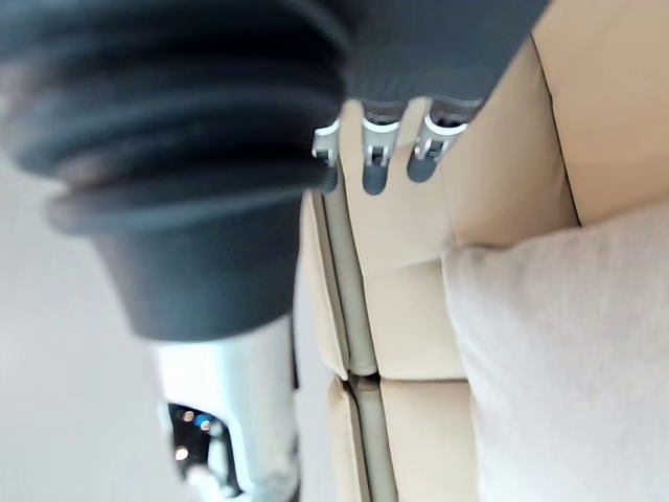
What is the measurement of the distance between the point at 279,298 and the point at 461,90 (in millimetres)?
74

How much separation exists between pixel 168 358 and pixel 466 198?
0.48 m

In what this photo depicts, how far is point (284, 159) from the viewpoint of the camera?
6.3cm

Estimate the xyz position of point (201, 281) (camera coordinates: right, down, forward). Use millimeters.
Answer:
(-28, 4, 70)

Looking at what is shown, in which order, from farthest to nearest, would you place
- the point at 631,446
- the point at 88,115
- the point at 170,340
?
the point at 631,446, the point at 170,340, the point at 88,115

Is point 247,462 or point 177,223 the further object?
point 247,462

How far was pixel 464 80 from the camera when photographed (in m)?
0.08

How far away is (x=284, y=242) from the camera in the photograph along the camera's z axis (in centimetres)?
7.6

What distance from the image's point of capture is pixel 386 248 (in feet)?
1.83

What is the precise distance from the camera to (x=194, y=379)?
83 millimetres

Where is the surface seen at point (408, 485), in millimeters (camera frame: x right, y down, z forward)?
(142, 384, 542)

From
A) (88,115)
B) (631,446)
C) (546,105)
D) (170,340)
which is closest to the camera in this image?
(88,115)

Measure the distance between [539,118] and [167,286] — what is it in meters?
0.49

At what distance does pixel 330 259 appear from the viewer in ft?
2.14

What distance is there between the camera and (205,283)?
0.07m

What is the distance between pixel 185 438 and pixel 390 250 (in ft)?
1.62

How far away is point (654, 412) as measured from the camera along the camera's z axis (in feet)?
0.61

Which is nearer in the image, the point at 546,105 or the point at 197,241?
the point at 197,241

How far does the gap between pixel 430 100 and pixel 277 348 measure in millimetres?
90

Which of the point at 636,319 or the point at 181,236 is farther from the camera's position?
the point at 636,319

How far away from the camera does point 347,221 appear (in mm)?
624

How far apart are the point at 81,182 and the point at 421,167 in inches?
5.57

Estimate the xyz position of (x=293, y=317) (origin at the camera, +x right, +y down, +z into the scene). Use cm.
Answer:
(-0.9, 1.4, 8.3)
